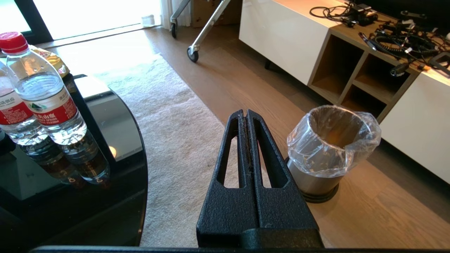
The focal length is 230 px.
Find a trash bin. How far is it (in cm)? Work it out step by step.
Position in the image: (330, 147)
Endpoints: (299, 122), (351, 168)
Span in pixels = √((351 - 299)² + (168 - 122)²) = 69 px
Real span ≈ 21.3 cm
Distance = focal length · real span / span in pixels = 230 · 21.3 / 69 = 71.0 cm
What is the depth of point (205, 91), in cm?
129.9
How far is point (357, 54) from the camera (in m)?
1.175
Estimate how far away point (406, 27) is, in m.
0.960
